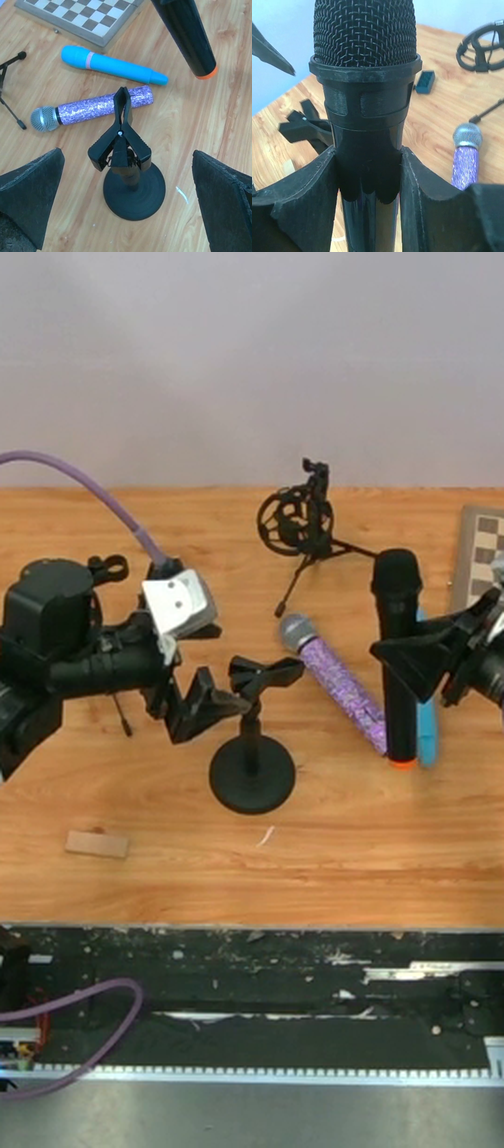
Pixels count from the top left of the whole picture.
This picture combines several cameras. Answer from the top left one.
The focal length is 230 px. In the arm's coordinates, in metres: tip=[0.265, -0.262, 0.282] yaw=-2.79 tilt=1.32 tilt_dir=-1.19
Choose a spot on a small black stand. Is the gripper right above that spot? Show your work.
Small black stand: pixel (133, 190)
Where the gripper would land: (131, 169)
Offset right in the picture ≈ -0.017 m
Offset up in the picture ≈ 0.018 m (measured parallel to the ground, though from here the point appears below the landing spot)
Picture right, in the arm's axes = (cos(yaw), sin(yaw)) = (cos(-2.79), sin(-2.79)) = (-0.939, -0.344)
Picture up, in the arm's axes = (-sin(yaw), cos(yaw)) = (0.344, -0.939)
Move = offset right × picture right + offset up × picture up = -0.017 × (-0.939, -0.344) + 0.018 × (0.344, -0.939) = (0.022, -0.011) m
Goal = tip + move = (0.265, -0.262) + (0.022, -0.011) = (0.287, -0.273) m
Distance to move = √(0.022² + (-0.011)²) = 0.025 m
Lined up (within 0.02 m)? 0.025 ≥ 0.02, so no
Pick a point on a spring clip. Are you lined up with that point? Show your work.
Spring clip: pixel (119, 137)
Where the gripper would land: (131, 169)
Offset right in the picture ≈ -0.010 m
Offset up in the picture ≈ 0.026 m
Picture right, in the arm's axes = (cos(yaw), sin(yaw)) = (cos(-2.79), sin(-2.79)) = (-0.939, -0.344)
Picture up, in the arm's axes = (-sin(yaw), cos(yaw)) = (0.344, -0.939)
Move = offset right × picture right + offset up × picture up = -0.010 × (-0.939, -0.344) + 0.026 × (0.344, -0.939) = (0.018, -0.021) m
Goal = tip + move = (0.265, -0.262) + (0.018, -0.021) = (0.283, -0.283) m
Distance to move = √(0.018² + (-0.021)²) = 0.028 m
Lined up (within 0.02 m)? 0.028 ≥ 0.02, so no
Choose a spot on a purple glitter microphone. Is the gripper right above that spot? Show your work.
Purple glitter microphone: pixel (99, 108)
Where the gripper would land: (131, 169)
Offset right in the picture ≈ -0.082 m
Offset up in the picture ≈ 0.169 m
Picture right, in the arm's axes = (cos(yaw), sin(yaw)) = (cos(-2.79), sin(-2.79)) = (-0.939, -0.344)
Picture up, in the arm's axes = (-sin(yaw), cos(yaw)) = (0.344, -0.939)
Move = offset right × picture right + offset up × picture up = -0.082 × (-0.939, -0.344) + 0.169 × (0.344, -0.939) = (0.135, -0.130) m
Goal = tip + move = (0.265, -0.262) + (0.135, -0.130) = (0.400, -0.392) m
Distance to move = √(0.135² + (-0.130)²) = 0.187 m
Lined up (within 0.02 m)? 0.187 ≥ 0.02, so no
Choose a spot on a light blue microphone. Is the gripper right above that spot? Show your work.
Light blue microphone: pixel (112, 62)
Where the gripper would land: (131, 169)
Offset right in the picture ≈ -0.060 m
Offset up in the picture ≈ 0.275 m
Picture right, in the arm's axes = (cos(yaw), sin(yaw)) = (cos(-2.79), sin(-2.79)) = (-0.939, -0.344)
Picture up, in the arm's axes = (-sin(yaw), cos(yaw)) = (0.344, -0.939)
Move = offset right × picture right + offset up × picture up = -0.060 × (-0.939, -0.344) + 0.275 × (0.344, -0.939) = (0.151, -0.238) m
Goal = tip + move = (0.265, -0.262) + (0.151, -0.238) = (0.416, -0.500) m
Distance to move = √(0.151² + (-0.238)²) = 0.282 m
Lined up (within 0.02 m)? 0.282 ≥ 0.02, so no
